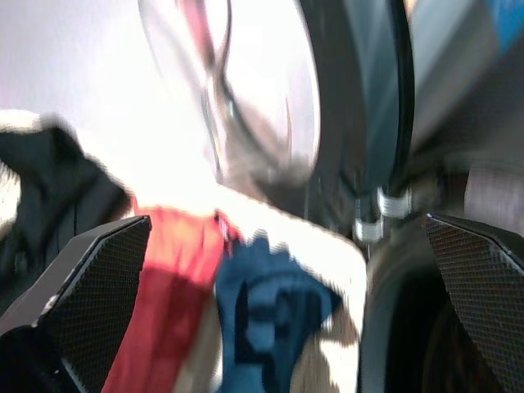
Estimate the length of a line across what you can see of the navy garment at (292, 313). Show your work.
Real size ≈ 12.3 cm
Endpoints: (219, 313), (332, 313)
Size in pixels = 332 - 219 = 113 px
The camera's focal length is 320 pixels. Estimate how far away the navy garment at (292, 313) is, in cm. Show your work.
Depth = focal length × real size / size in pixels = 320 × 12.3 / 113 = 34.8 cm
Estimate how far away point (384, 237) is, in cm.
29.4
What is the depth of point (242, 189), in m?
0.370
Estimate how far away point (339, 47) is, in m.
0.213
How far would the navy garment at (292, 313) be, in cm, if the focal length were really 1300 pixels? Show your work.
Depth = focal length × real size / size in pixels = 1300 × 12.3 / 113 = 141.5 cm
